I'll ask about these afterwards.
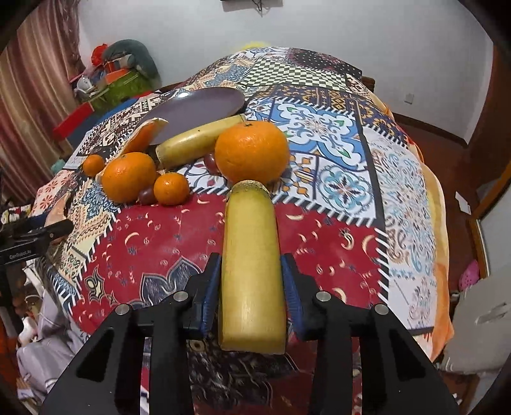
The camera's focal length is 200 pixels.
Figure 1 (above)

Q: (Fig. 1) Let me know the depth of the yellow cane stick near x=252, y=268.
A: roughly 9.5 cm
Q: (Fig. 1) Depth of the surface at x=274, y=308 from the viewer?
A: roughly 8.5 cm
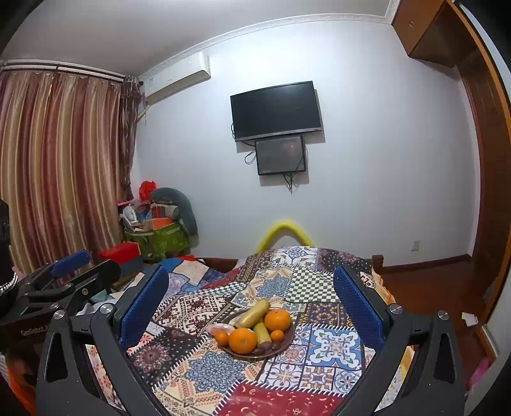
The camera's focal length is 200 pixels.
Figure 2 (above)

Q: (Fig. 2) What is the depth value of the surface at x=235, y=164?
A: roughly 173.0 cm
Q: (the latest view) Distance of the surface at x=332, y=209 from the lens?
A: roughly 153.7 cm
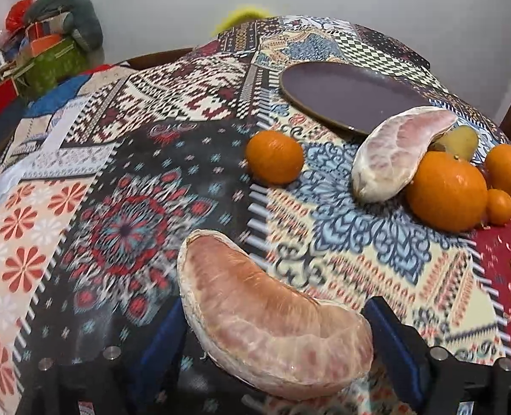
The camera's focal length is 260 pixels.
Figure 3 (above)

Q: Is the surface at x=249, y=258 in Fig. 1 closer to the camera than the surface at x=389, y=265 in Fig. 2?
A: yes
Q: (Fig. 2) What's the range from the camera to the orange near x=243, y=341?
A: roughly 35.9 cm
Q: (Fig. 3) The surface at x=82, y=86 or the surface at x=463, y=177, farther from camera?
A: the surface at x=82, y=86
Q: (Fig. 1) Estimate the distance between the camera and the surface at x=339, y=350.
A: roughly 4.7 cm
